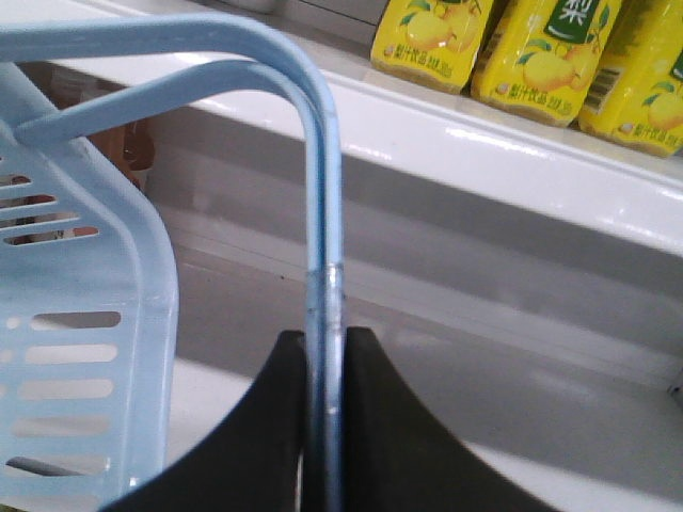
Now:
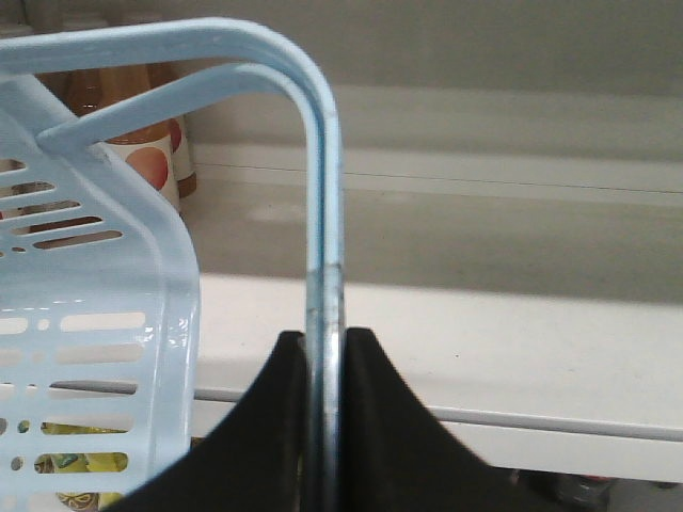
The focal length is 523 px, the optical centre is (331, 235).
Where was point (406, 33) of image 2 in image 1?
hidden
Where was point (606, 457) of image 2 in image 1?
out of view
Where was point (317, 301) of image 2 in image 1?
moved
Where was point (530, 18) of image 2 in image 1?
hidden
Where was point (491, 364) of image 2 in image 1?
hidden
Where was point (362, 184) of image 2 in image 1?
[300, 273]
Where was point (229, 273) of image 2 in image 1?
hidden
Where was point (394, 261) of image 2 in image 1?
hidden
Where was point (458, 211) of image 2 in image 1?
[382, 322]
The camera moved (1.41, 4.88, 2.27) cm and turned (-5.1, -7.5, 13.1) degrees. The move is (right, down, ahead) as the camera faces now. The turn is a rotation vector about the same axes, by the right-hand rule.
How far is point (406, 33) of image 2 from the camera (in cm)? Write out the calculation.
Match in image 1: hidden, so can't triangulate
Depth ≈ 53.2 cm
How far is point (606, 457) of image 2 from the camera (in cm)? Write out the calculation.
Match in image 1: out of view, so can't triangulate
Depth ≈ 33.8 cm
